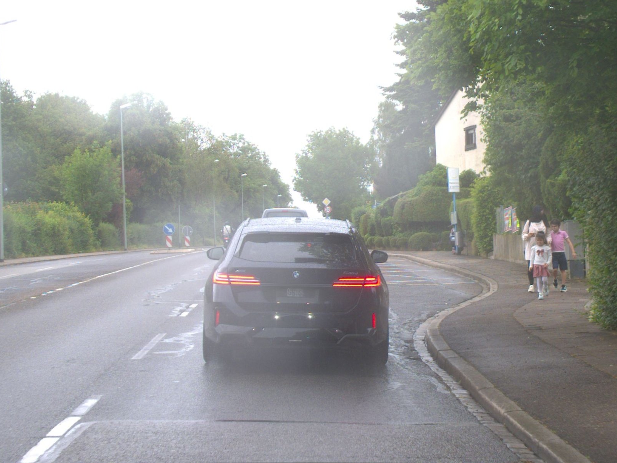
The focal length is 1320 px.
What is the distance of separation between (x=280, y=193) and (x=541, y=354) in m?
3.43

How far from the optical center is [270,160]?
40.4 feet

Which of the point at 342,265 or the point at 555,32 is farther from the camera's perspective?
the point at 555,32

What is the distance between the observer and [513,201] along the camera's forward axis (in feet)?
146

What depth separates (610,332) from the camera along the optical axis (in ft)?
50.0

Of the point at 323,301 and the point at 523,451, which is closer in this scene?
the point at 523,451

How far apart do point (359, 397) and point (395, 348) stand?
1.86 ft

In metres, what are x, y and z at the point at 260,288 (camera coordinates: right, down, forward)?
(-0.45, 0.52, 12.33)

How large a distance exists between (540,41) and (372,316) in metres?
4.08

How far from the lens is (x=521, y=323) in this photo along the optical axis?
57.6ft

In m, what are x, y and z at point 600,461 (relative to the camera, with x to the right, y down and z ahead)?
(1.75, 1.37, 7.95)

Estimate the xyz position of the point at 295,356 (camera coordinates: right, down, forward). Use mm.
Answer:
(-119, 1147, 12252)

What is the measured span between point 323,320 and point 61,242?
61.6m

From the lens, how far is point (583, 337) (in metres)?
15.0

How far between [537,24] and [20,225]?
4906 centimetres

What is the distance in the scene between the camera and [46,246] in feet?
224

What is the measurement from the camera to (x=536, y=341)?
15.0 metres

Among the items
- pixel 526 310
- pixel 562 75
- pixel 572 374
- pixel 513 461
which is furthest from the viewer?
pixel 526 310

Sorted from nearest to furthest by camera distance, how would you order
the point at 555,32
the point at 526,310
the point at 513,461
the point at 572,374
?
the point at 513,461 < the point at 572,374 < the point at 555,32 < the point at 526,310

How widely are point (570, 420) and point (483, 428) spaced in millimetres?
633

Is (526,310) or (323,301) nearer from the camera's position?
(323,301)

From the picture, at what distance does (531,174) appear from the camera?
109 ft

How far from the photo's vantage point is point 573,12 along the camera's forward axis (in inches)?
606
